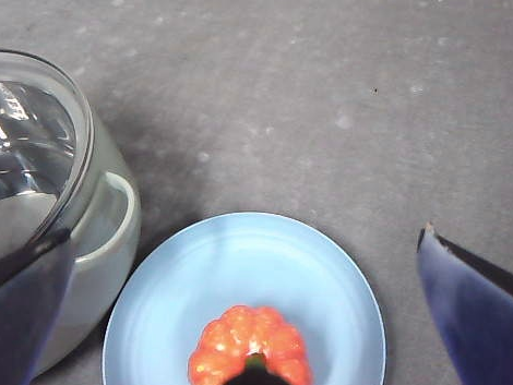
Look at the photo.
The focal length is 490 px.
[request] How big is the sideways gap from the hand to the plate located at x=326, y=280, and which way?
[reply] right by 62 millimeters
[request] In the tool frame, what's the up-or-down component of the offset to the plate located at x=326, y=280 from the tool axis?
[reply] down by 164 millimeters
[request] How far ahead of your fingertips is the plate located at x=326, y=280, counting only the way the gripper faces?
[reply] approximately 205 millimeters
